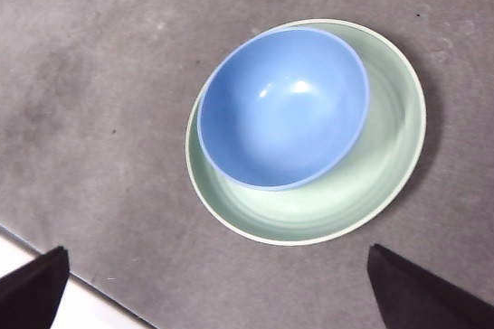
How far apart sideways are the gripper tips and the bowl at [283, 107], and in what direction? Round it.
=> About 6 cm to the right, I think.
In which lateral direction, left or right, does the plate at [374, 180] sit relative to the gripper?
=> It's right for the plate.
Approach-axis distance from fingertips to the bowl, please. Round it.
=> 26 cm along the approach axis.
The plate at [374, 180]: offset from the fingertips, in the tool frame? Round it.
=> The gripper should go 12 cm to the right, 6 cm down and 18 cm forward.
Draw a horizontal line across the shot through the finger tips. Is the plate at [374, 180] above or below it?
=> In the shot, the plate at [374, 180] is above the finger tips.
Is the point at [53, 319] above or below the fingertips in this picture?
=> In the picture, the point at [53, 319] is below the fingertips.
